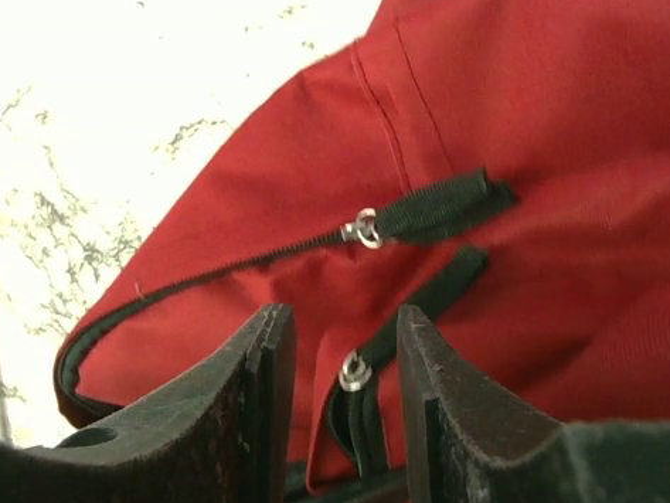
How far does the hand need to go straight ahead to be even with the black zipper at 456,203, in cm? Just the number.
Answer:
4.8
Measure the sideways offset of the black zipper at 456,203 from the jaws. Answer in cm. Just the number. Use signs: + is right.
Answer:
3.3
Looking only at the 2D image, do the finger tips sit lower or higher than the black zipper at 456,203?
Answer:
lower
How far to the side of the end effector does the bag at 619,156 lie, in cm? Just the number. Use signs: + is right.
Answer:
7.2
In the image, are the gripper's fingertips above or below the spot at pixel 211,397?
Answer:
above
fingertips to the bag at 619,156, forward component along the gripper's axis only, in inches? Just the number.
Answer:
1.5
